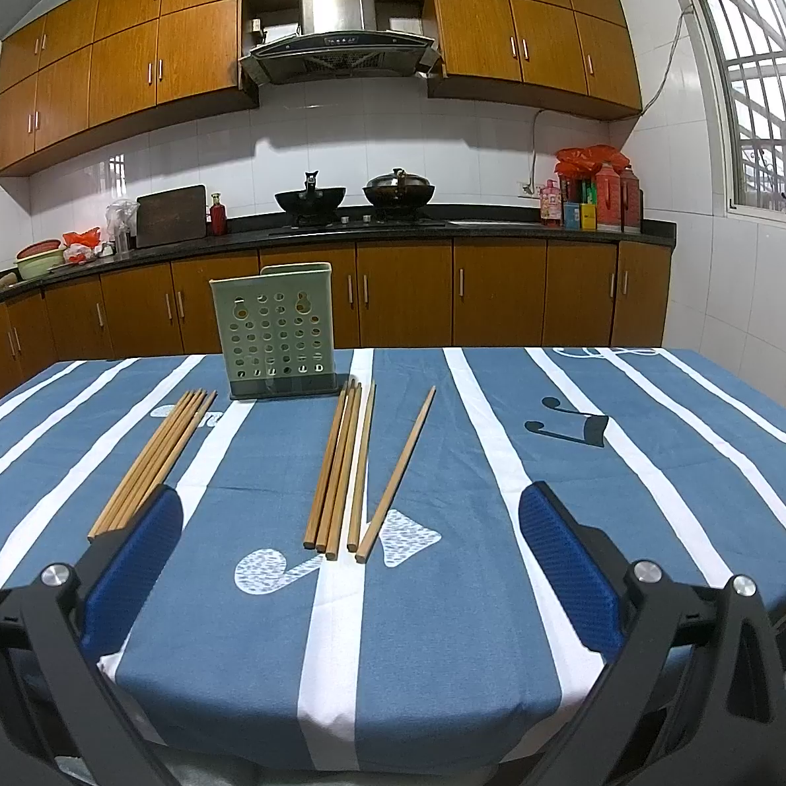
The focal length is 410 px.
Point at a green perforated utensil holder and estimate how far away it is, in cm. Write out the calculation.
Pixel: (277, 332)
Edge pixels: (219, 337), (332, 327)
Size in the image = √((332 − 219)² + (337 − 327)²) = 113 px
Actual size ≈ 12.7 cm
Depth = focal length × actual size / size in the image = 410 × 12.7 / 113 = 46.1 cm
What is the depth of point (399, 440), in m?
0.368
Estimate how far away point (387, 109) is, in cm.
174.9
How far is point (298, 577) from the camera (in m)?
0.223
